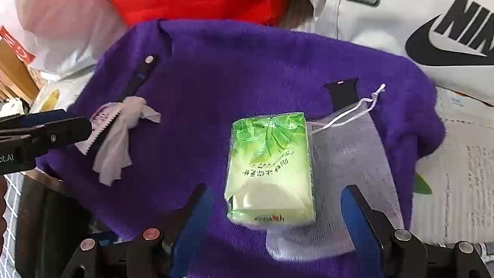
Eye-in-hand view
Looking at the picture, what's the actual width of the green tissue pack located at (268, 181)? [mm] 55
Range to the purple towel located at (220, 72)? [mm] 225
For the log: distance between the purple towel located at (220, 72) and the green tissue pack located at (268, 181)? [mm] 132
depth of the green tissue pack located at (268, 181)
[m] 0.142
